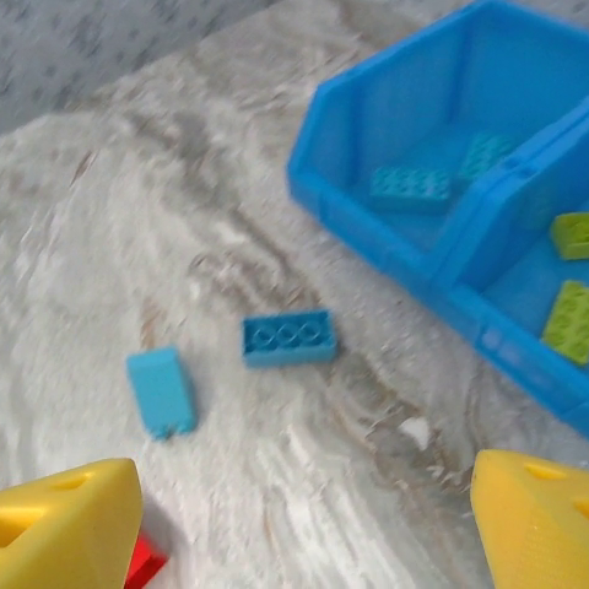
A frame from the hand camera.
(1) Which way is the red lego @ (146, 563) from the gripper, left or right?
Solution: Pretty sure it's left.
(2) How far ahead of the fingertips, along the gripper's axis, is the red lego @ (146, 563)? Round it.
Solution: The red lego @ (146, 563): 10 cm.
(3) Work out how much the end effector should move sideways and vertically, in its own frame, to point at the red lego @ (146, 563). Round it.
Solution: Move the gripper 9 cm to the left and 17 cm down.
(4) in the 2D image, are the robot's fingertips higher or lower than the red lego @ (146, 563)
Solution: In the 2D image, the robot's fingertips appear higher than the red lego @ (146, 563).
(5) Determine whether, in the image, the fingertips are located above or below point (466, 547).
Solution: In the image, the fingertips are above point (466, 547).
